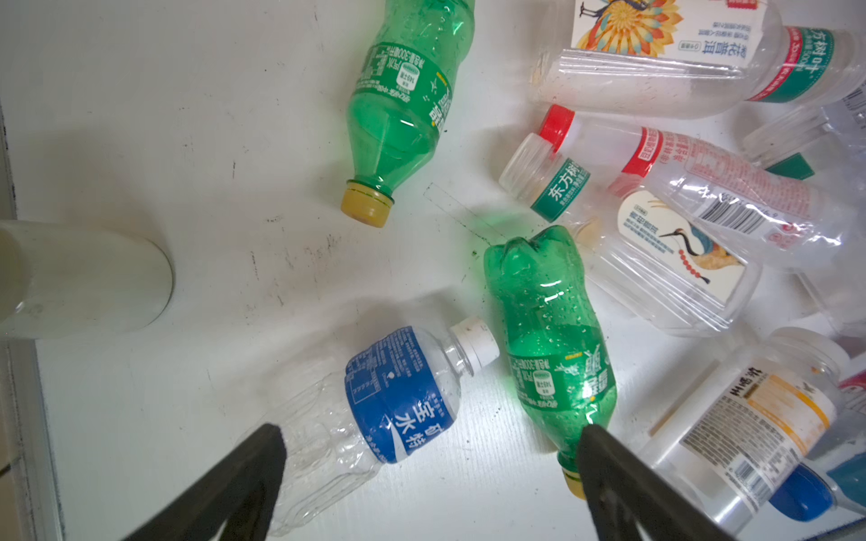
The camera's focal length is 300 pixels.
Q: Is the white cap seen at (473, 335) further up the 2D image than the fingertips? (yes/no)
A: Yes.
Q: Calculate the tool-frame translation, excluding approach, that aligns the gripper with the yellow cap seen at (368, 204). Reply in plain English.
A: To line the gripper up with the yellow cap seen at (368, 204) in its own frame, it should move 36mm left and 39mm up.
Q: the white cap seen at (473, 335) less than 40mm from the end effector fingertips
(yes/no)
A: No.
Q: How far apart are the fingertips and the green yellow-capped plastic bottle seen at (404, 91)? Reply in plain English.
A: The separation between the fingertips and the green yellow-capped plastic bottle seen at (404, 91) measures 169mm.
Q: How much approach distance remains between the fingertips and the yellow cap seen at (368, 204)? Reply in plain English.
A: In the gripper's forward direction, the gap from the tips to the yellow cap seen at (368, 204) measures 121mm.
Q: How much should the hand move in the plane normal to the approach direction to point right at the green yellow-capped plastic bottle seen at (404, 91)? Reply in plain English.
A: To line the gripper up with the green yellow-capped plastic bottle seen at (404, 91) in its own frame, it should move 13mm left and 96mm up.
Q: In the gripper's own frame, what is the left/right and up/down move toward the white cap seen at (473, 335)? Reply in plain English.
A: The in-plane displacement from the gripper axis to the white cap seen at (473, 335) amounts to 28mm right and 29mm down.
